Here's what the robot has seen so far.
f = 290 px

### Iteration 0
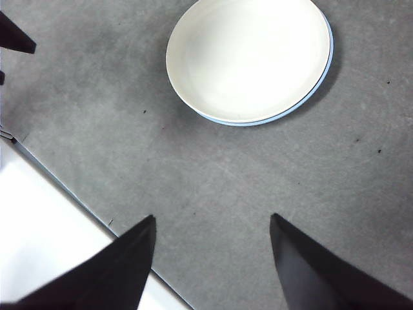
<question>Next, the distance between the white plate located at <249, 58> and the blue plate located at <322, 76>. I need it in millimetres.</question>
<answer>103 millimetres</answer>
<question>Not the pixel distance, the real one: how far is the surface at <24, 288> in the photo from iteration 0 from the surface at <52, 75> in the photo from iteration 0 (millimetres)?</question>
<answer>331 millimetres</answer>

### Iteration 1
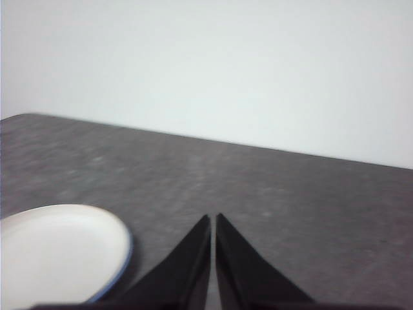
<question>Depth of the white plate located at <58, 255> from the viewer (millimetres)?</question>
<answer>411 millimetres</answer>

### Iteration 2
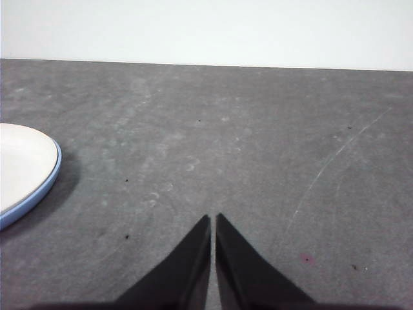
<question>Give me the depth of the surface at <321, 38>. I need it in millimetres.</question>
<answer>636 millimetres</answer>
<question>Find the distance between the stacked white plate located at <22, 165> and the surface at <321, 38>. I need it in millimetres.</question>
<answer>607 millimetres</answer>
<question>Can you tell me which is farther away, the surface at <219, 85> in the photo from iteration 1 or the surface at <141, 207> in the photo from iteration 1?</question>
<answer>the surface at <219, 85> in the photo from iteration 1</answer>
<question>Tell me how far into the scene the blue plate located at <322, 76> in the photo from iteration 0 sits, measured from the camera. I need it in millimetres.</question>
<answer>329 millimetres</answer>
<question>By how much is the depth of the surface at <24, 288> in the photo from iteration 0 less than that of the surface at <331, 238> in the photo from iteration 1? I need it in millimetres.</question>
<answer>87 millimetres</answer>
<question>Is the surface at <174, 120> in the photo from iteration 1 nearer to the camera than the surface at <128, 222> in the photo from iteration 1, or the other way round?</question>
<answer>the surface at <128, 222> in the photo from iteration 1</answer>
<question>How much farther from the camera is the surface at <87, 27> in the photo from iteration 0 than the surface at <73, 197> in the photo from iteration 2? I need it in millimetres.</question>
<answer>199 millimetres</answer>
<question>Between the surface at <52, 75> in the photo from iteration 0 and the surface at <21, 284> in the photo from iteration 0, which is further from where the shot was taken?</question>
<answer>the surface at <52, 75> in the photo from iteration 0</answer>
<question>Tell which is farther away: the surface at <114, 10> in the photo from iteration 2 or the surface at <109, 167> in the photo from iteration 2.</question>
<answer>the surface at <114, 10> in the photo from iteration 2</answer>
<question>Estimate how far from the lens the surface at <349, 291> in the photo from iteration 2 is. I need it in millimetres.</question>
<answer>223 millimetres</answer>
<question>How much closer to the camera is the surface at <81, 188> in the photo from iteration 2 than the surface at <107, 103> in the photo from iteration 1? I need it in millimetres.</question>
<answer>522 millimetres</answer>
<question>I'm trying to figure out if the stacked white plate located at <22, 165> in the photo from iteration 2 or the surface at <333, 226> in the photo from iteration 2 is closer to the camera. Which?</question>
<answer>the surface at <333, 226> in the photo from iteration 2</answer>
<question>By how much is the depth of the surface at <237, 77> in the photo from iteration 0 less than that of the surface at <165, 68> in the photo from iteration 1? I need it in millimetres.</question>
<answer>362 millimetres</answer>
